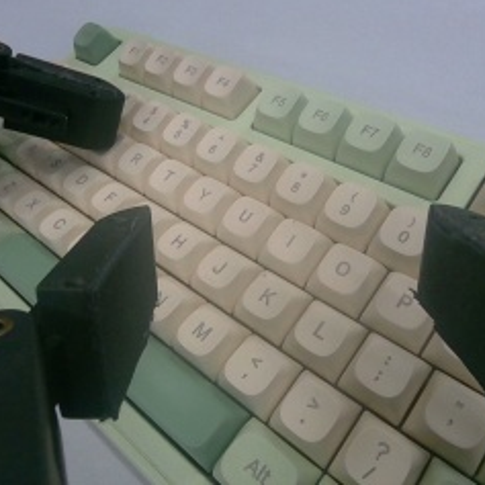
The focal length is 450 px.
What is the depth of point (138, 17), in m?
0.295
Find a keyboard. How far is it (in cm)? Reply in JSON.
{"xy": [303, 385], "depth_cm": 11.0}
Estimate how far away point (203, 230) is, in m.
0.150
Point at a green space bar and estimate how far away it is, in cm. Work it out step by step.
Position in the image: (195, 414)
Edges: (161, 428), (202, 377)
Size in the image = √((202 - 161)² + (428 - 377)²) = 65 px
Real size ≈ 1.6 cm
Depth = focal length × real size / size in the image = 450 × 1.6 / 65 = 11.1 cm
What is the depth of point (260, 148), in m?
0.152
